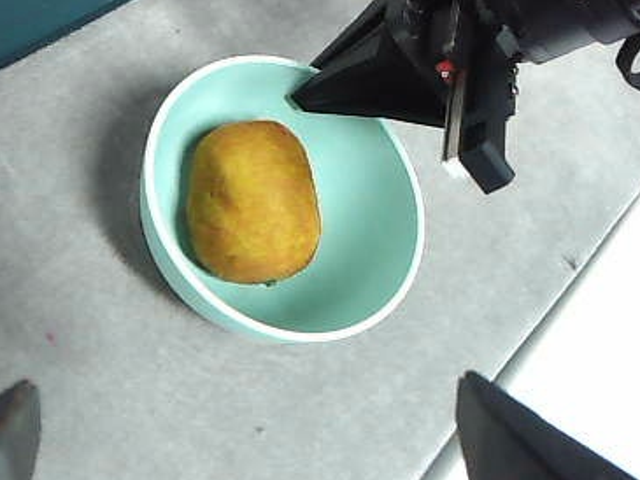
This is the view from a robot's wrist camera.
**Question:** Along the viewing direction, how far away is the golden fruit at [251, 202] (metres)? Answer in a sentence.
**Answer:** As far as I can tell, the golden fruit at [251, 202] is 0.310 meters from the camera.

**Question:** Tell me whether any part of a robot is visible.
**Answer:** Yes, a black gripper.

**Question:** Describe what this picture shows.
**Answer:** A rounded yellow-orange object sits in a bowl on a grey surface, with a black robotic gripper reaching over the rim.

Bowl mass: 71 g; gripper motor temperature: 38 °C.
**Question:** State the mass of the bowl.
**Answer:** The bowl has a mass of 71 g.

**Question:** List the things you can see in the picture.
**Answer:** bowl, yellow-orange fruit-like object, black robot gripper, grey surface

